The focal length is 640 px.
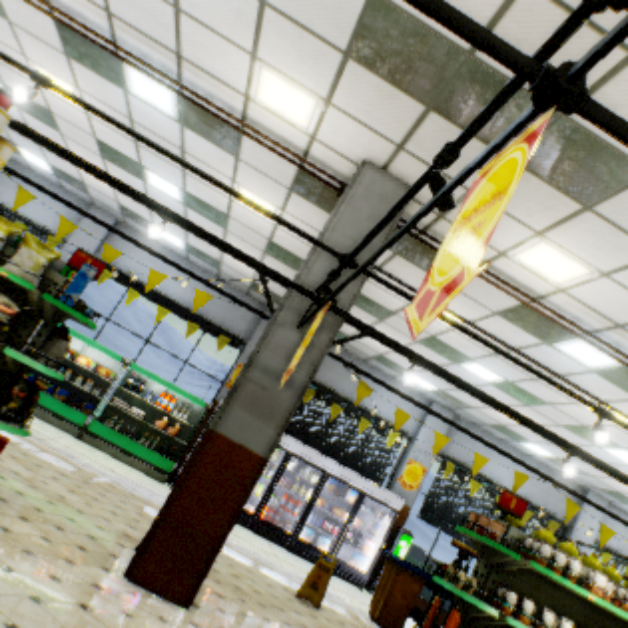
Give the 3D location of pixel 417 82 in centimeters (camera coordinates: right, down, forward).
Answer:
(93, -206, 558)

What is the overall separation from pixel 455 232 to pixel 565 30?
81 centimetres

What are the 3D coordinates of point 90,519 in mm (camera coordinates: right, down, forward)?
(-2629, 2427, 7804)

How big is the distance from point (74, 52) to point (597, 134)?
273 inches

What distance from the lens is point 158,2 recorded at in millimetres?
6564

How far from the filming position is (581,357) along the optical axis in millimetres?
9326

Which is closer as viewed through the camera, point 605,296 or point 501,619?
point 501,619

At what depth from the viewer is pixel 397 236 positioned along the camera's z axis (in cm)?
338

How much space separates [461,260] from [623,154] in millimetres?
3895

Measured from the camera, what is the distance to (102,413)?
1560cm

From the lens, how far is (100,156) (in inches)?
487

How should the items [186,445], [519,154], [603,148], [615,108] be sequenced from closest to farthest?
[519,154]
[615,108]
[603,148]
[186,445]

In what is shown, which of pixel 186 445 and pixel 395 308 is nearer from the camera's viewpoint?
pixel 395 308

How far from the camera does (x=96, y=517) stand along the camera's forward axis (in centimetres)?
807

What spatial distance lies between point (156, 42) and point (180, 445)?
35.0 feet

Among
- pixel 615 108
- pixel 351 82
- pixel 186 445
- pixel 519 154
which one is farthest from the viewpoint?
pixel 186 445

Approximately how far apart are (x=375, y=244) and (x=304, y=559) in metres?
10.2

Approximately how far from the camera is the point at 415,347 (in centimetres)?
1338

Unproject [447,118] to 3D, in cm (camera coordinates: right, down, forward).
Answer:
(125, -182, 581)

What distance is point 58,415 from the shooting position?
48.2ft

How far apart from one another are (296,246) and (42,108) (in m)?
5.11

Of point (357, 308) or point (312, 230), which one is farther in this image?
point (357, 308)

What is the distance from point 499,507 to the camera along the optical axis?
6.96m
